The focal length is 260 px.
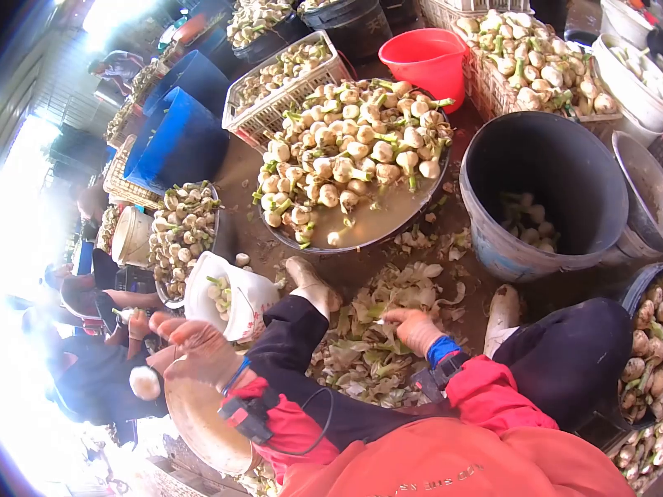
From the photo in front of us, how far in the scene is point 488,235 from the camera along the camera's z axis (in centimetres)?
34.4

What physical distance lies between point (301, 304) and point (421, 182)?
0.42 m

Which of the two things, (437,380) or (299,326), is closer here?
(437,380)

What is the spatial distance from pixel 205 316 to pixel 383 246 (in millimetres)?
638

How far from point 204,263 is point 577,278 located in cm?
117.8

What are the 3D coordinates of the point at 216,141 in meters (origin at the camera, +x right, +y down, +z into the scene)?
(-0.667, -0.608, 1.275)

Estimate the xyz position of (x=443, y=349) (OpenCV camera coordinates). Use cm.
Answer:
(18.2, 16.7, 37.1)

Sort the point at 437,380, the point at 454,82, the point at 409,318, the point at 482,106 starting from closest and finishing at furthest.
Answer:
the point at 437,380 → the point at 409,318 → the point at 454,82 → the point at 482,106

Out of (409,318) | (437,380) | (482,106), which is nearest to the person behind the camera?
(437,380)

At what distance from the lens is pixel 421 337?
401 millimetres

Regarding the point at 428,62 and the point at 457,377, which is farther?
the point at 428,62

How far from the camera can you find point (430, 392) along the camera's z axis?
0.35 m

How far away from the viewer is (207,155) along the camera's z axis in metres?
1.24

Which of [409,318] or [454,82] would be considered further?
[454,82]

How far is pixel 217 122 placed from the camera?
1292mm

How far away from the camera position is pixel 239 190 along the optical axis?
3.897 ft

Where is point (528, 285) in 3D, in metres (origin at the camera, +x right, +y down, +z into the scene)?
(0.511, 0.094, 0.522)

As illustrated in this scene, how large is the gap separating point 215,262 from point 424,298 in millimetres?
646

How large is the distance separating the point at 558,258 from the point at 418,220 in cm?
46.9

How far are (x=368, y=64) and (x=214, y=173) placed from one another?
990 millimetres

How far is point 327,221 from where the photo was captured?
0.67m

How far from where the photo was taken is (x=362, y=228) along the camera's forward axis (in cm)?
62.5

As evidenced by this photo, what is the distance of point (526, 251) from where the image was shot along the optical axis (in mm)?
296
